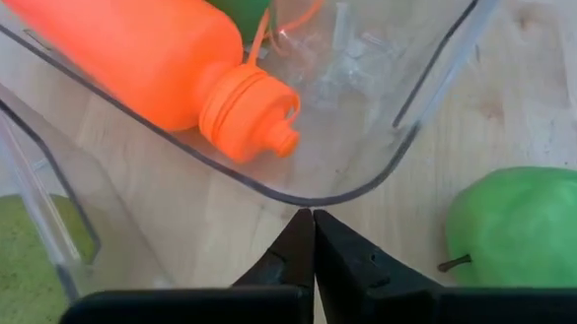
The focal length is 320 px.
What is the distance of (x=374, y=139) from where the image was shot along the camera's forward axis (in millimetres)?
212

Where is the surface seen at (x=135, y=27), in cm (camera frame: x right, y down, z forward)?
(-7.2, -6.3, 14.8)

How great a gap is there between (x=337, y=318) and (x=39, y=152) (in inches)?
8.62

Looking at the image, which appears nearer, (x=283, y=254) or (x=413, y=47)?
(x=283, y=254)

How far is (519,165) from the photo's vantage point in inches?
8.12

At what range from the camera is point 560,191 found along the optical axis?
0.431 ft

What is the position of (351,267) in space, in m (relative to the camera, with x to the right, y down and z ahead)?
(0.013, 0.022, 0.067)

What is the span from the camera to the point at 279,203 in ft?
0.652

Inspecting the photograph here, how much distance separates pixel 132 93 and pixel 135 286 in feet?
0.367

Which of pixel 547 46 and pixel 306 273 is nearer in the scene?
pixel 306 273

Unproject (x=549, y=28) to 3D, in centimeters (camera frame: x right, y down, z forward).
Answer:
(19.3, -9.9, 23.9)

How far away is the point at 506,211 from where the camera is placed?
0.135m

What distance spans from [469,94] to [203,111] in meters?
0.181

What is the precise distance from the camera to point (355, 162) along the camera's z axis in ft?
0.678

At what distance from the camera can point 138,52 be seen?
0.147 metres

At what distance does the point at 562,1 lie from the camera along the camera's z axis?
0.806 ft

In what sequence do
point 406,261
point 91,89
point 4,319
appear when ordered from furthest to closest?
point 91,89, point 406,261, point 4,319

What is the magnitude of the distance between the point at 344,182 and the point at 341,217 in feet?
0.072

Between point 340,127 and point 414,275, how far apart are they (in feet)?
0.516

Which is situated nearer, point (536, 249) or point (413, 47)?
point (536, 249)

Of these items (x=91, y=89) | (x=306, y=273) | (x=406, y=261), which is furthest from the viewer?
(x=91, y=89)

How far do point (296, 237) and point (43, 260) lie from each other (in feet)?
0.352

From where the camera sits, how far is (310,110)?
0.714 ft
